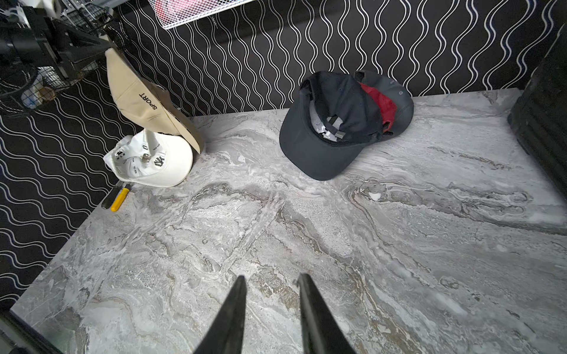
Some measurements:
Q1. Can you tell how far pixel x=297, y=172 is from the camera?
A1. ~49.8 cm

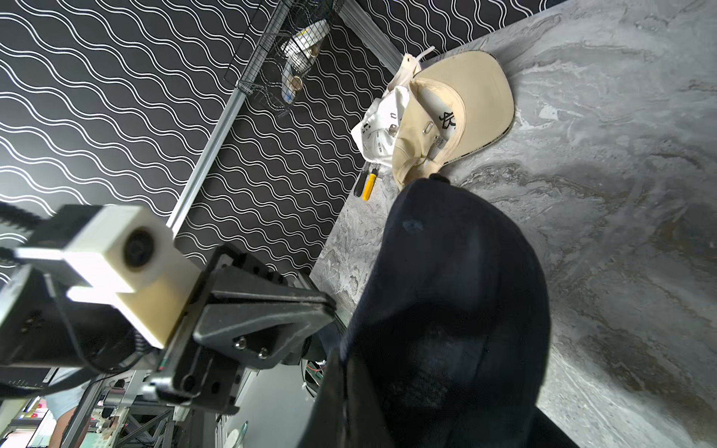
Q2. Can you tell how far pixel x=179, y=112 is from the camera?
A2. ~60.5 cm

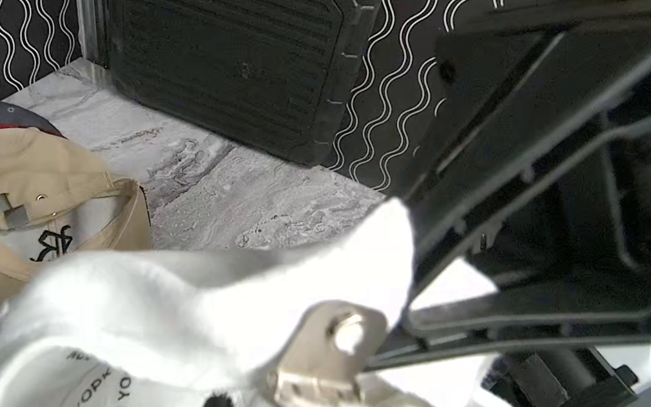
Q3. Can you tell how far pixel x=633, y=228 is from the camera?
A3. ~10.2 cm

